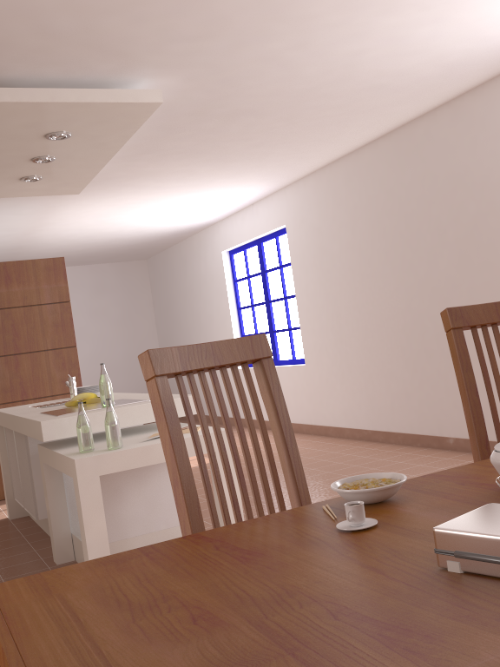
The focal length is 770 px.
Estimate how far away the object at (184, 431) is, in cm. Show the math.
Edge pixels: (148, 436), (201, 430)
Real size ~ 26.4 cm
Size in the image = sqrt((201 - 148)**2 + (436 - 430)**2) = 53 px
Distance from the camera = focal length * real size / size in the image = 770 * 26.4 / 53 = 383.5 cm
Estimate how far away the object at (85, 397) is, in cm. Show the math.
Edge pixels: (71, 398), (99, 397)
Real size ~ 17.4 cm
Size in the image = sqrt((99 - 71)**2 + (398 - 397)**2) = 28 px
Distance from the camera = focal length * real size / size in the image = 770 * 17.4 / 28 = 478.5 cm
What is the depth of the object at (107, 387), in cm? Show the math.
Edge pixels: (102, 362), (107, 405)
Real size ~ 22.8 cm
Size in the image = sqrt((107 - 102)**2 + (405 - 362)**2) = 43 px
Distance from the camera = focal length * real size / size in the image = 770 * 22.8 / 43 = 408.3 cm
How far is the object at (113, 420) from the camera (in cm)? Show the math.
Edge pixels: (109, 396), (115, 449)
Real size ~ 24.0 cm
Size in the image = sqrt((115 - 109)**2 + (449 - 396)**2) = 53 px
Distance from the camera = focal length * real size / size in the image = 770 * 24.0 / 53 = 348.7 cm
